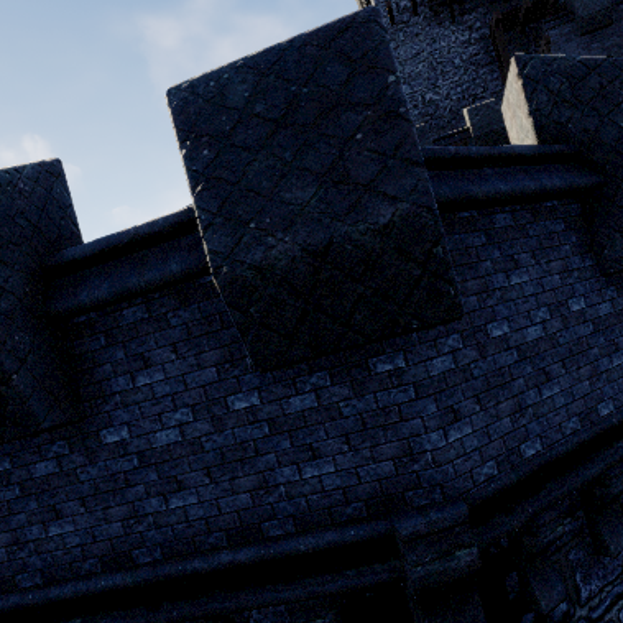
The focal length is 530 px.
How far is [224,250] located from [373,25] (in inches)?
59.0

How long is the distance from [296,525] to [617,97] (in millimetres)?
4711

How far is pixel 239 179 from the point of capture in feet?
10.4

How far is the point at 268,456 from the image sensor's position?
12.6 ft

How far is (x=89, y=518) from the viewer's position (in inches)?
167

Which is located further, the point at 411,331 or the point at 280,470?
the point at 280,470

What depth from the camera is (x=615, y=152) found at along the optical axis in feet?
15.6

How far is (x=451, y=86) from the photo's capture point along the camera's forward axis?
26962 millimetres

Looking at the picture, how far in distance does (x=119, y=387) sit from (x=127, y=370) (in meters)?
0.15

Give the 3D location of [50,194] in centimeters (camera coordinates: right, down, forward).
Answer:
(-216, -96, 466)

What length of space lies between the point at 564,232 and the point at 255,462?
11.0ft

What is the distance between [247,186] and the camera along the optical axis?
10.3 feet

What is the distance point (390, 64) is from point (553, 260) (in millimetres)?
2473

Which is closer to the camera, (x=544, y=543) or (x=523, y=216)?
(x=544, y=543)

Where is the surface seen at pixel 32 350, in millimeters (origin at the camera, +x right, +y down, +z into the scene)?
(-1986, 296, 3955)

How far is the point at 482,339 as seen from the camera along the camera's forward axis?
3.91 m

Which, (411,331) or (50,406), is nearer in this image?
(411,331)

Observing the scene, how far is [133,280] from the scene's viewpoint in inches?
155

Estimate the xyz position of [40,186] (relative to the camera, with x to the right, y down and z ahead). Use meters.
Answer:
(-2.20, -1.01, 4.58)

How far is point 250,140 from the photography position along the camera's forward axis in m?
3.14

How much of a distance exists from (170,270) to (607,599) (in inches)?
196

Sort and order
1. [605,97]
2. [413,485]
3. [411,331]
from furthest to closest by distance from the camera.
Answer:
[605,97], [413,485], [411,331]

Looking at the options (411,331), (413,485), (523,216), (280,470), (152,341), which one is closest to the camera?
(411,331)
